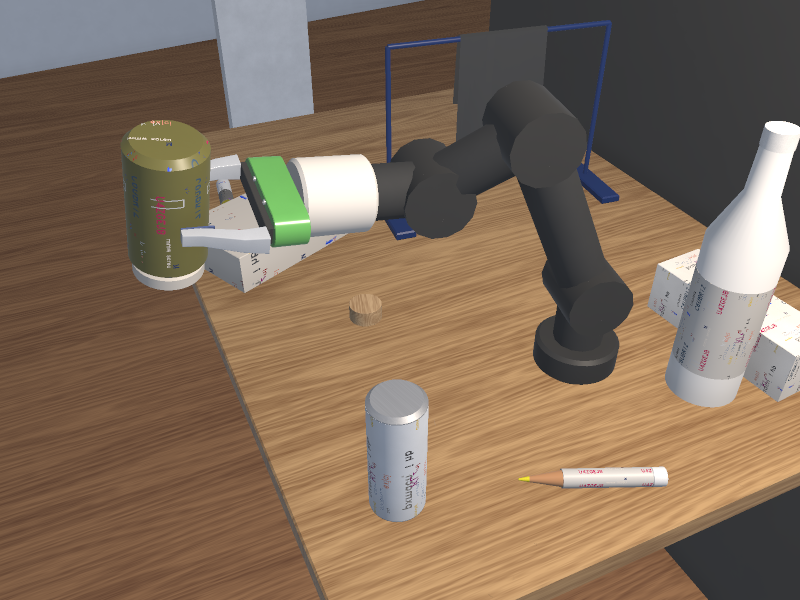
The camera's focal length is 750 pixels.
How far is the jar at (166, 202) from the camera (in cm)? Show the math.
Physical span ≈ 14.6 cm
Edge pixels: (166, 120), (166, 289)
Span in pixels = 289 − 120 = 169 px
Distance from the camera = focal length × physical span ÷ span in pixels = 750 × 14.6 ÷ 169 = 64.8 cm
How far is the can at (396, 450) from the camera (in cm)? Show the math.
Physical span ≈ 5.0 cm
Edge pixels: (367, 450), (426, 450)
Span in pixels = 426 − 367 = 59 px
Distance from the camera = focal length × physical span ÷ span in pixels = 750 × 5.0 ÷ 59 = 63.6 cm
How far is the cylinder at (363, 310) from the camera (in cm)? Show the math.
Physical span ≈ 3.8 cm
Edge pixels: (349, 310), (381, 310)
Span in pixels = 381 − 349 = 32 px
Distance from the camera = focal length × physical span ÷ span in pixels = 750 × 3.8 ÷ 32 = 89.1 cm
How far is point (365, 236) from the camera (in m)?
1.076
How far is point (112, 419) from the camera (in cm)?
166.8
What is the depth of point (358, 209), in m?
0.675
